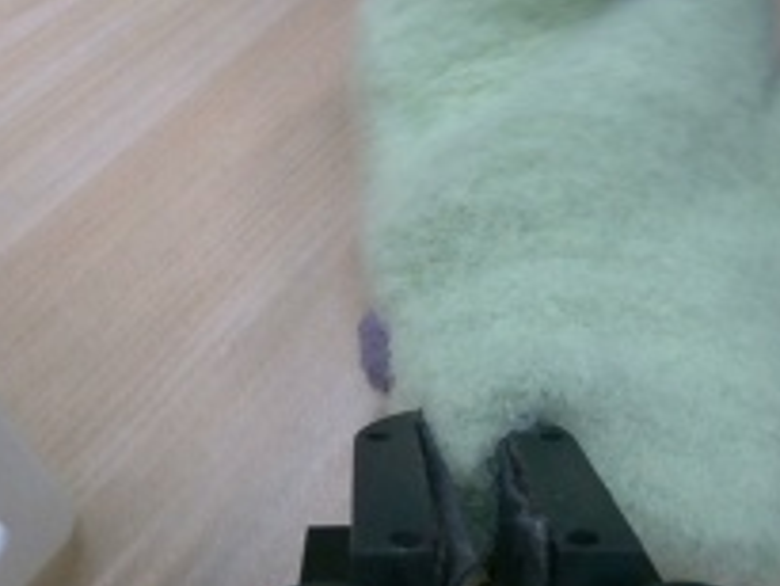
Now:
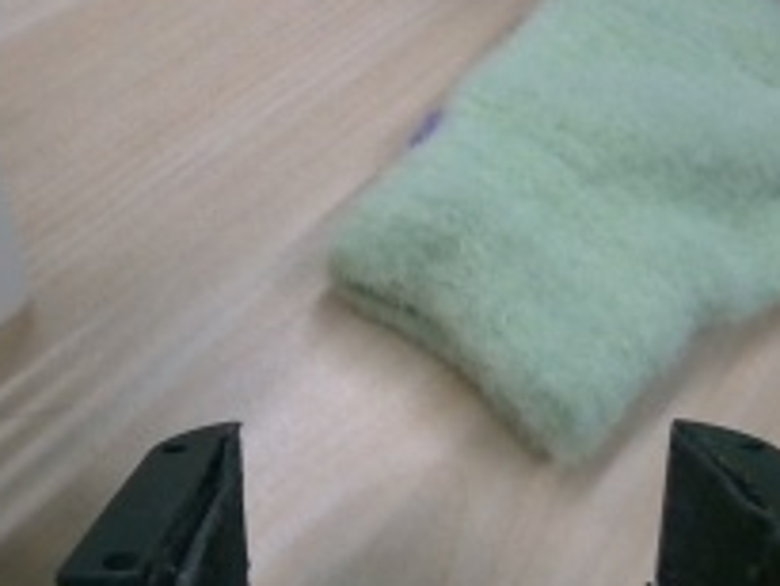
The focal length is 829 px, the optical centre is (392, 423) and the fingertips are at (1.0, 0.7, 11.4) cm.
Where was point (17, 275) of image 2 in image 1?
[59, 503]
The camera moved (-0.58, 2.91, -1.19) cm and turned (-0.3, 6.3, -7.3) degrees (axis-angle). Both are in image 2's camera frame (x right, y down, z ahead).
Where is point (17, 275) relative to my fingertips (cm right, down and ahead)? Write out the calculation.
Same point in image 1: (59, 503)
Lens distortion: small
Without the rotation = (59, 503) rotated by (0.3, -6.3, 7.3) degrees = (-60, 452)
Shift in y = 452 - 275 = 177 px
Pixels from centre = 452 - 423 = 29 px
Depth = (focal length * move down - pixels from centre * move ahead) / shift = (829 * 2.91 - 29 * (-1.19)) / 177 = (2412.39 - (-34.51)) / 177 = 2446.9 / 177 = 13.8 cm
Right of the camera = (x - centre x) * depth / focal length = (17 - 392) * 13.8 / 829 = -6.2 cm
Down from the camera = (y - centre y) * depth / focal length = (275 - 423) * 13.8 / 829 = -2.5 cm
Offset = (right, down, depth) - fingertips = (-6.2, -2.5, 13.8) - (1.0, 0.7, 11.4) = (-7.2, -3.2, 2.4) cm
Between the fingers? no
